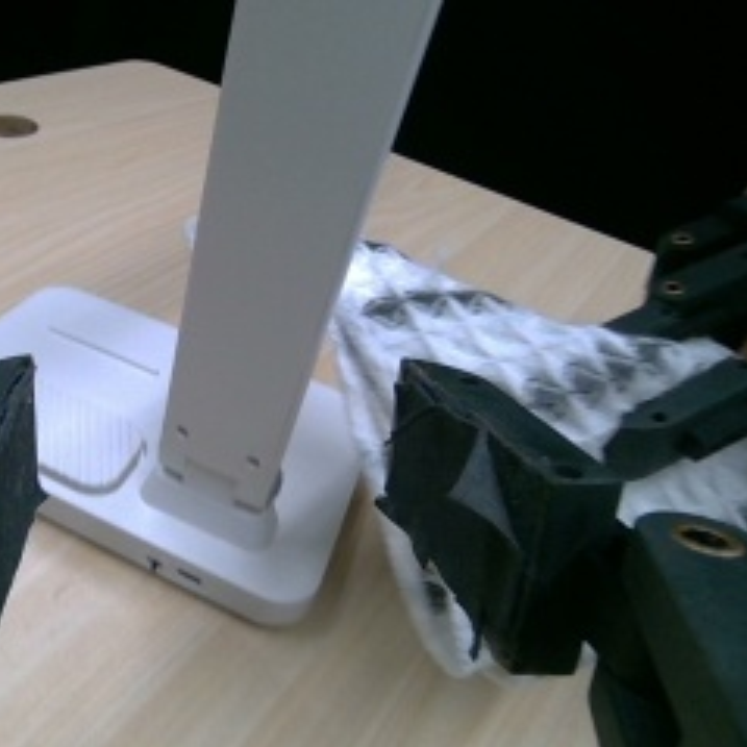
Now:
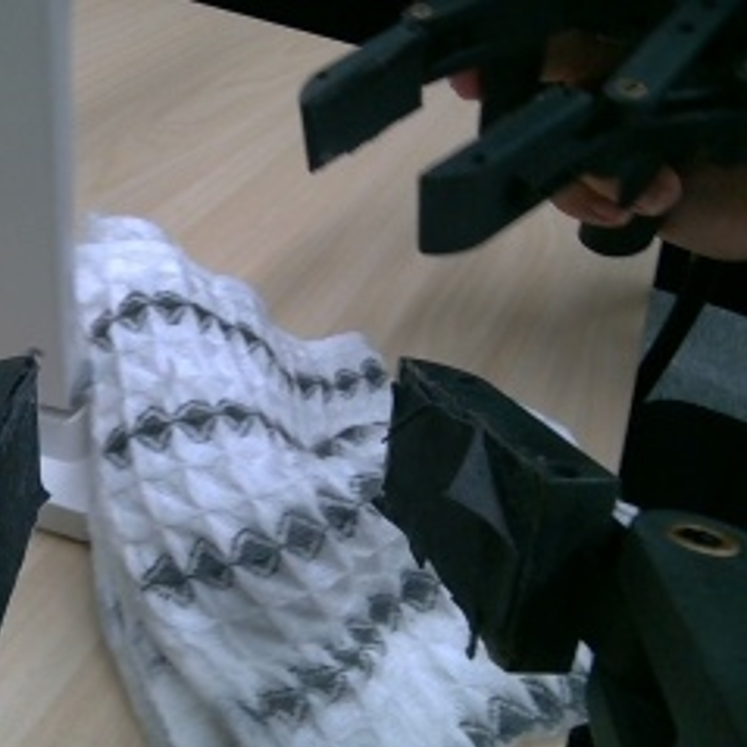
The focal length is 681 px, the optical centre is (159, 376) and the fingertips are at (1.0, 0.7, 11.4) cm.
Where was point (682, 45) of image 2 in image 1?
out of view
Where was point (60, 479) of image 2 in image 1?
[236, 566]
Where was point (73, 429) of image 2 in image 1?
[260, 524]
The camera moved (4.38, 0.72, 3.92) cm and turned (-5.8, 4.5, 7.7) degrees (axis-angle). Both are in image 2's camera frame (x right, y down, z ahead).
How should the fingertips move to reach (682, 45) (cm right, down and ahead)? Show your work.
Match in image 1: out of view, so can't triangulate
Estimated depth: about 14.9 cm
Right of the camera: about 11.6 cm
Down from the camera: about -7.3 cm
Offset = (right, down, depth) - fingertips = (11.6, -7.3, 14.9) - (1.0, 0.7, 11.4) = (10.6, -8.0, 3.5) cm
Between the fingers? no
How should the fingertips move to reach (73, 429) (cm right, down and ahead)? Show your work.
Match in image 1: (260, 524)
Lens distortion: small
With the camera's turn undone = (260, 524) rotated by (5.8, -4.5, -7.7) degrees = (219, 441)
Parallax in x = 219 - 73 = 146 px
Pixels from centre = 219 - 159 = 60 px
Depth = (focal length * move right - pixels from centre * move ahead) / parallax = (681 * 4.38 - 60 * 3.92) / 146 = (2982.78 - 235.2) / 146 = 2747.58 / 146 = 18.8 cm
Right of the camera = (x - centre x) * depth / focal length = (73 - 159) * 18.8 / 681 = -2.4 cm
Down from the camera = (y - centre y) * depth / focal length = (429 - 376) * 18.8 / 681 = 1.5 cm
Offset = (right, down, depth) - fingertips = (-2.4, 1.5, 18.8) - (1.0, 0.7, 11.4) = (-3.4, 0.8, 7.4) cm
Between the fingers? no
